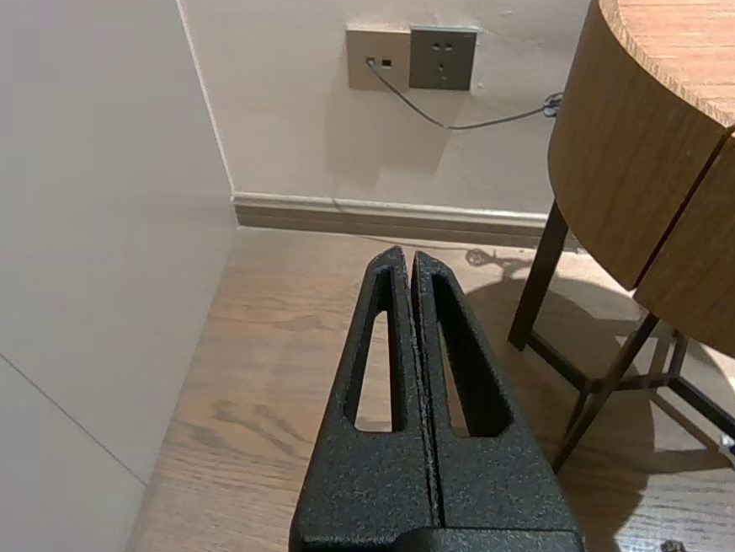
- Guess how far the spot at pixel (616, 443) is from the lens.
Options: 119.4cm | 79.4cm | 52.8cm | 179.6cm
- 79.4cm
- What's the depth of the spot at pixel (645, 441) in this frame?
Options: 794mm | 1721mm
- 794mm
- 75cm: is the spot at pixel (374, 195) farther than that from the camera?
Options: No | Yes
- Yes
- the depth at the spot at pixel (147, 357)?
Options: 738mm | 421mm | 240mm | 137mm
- 738mm
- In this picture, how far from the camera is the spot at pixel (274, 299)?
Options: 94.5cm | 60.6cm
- 94.5cm
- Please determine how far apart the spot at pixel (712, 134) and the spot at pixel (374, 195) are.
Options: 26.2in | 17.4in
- 26.2in
